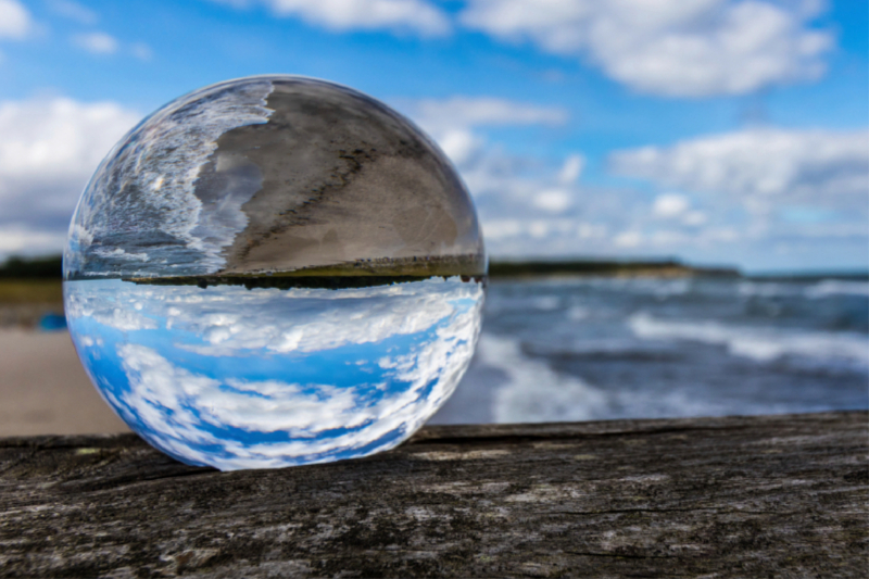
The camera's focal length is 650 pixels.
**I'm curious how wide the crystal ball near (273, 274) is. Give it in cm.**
8.0 cm

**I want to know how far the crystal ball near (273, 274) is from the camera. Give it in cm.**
11.6 cm

